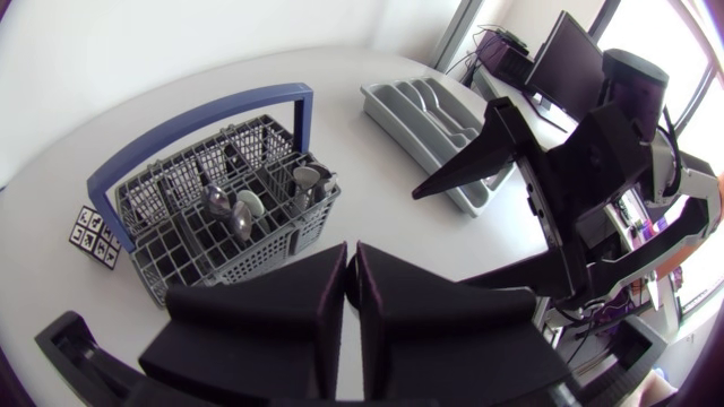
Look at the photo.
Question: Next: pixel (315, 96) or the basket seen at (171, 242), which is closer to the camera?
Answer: the basket seen at (171, 242)

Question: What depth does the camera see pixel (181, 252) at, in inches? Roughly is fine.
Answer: 7 inches

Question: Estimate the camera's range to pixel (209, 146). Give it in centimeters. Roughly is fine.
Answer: 26 centimeters

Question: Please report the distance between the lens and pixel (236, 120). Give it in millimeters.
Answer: 451 millimeters

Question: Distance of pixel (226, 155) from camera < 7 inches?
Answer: no

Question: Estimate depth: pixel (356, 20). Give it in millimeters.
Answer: 748 millimeters

